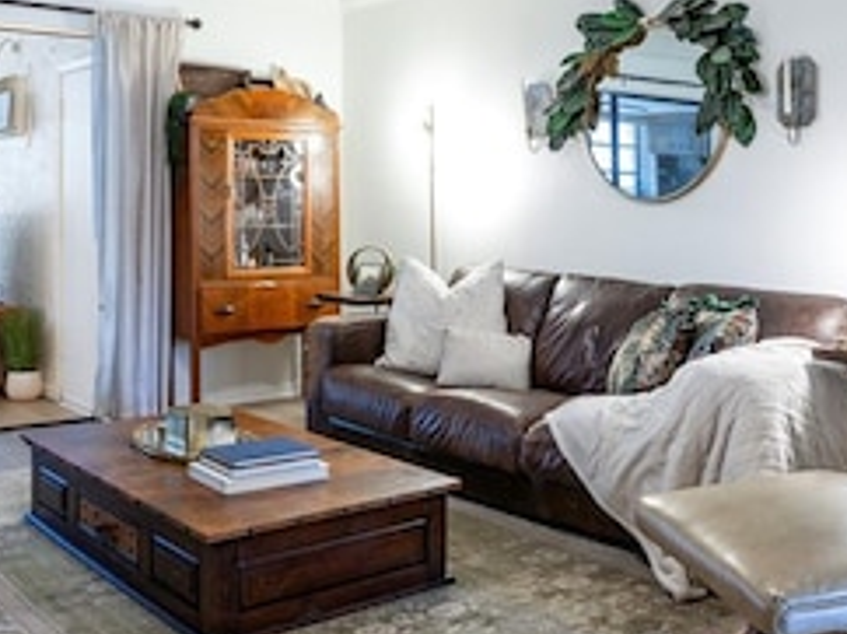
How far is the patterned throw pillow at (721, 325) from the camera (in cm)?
375.6
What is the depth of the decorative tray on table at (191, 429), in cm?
343.8
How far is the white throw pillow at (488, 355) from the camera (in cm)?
448.0
